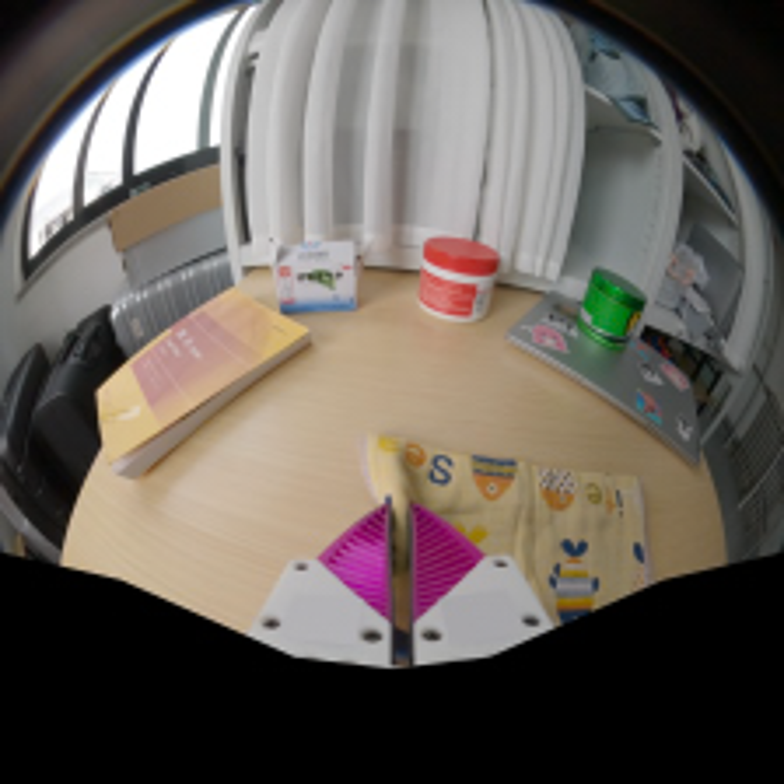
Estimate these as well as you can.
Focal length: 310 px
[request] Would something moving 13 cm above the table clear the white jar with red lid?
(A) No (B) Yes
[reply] B
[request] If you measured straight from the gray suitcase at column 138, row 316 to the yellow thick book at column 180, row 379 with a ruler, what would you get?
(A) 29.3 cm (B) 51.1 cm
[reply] B
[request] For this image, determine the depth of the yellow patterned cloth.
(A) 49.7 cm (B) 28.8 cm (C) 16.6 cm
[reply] C
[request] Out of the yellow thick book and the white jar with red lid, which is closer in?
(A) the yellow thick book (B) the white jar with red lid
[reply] A
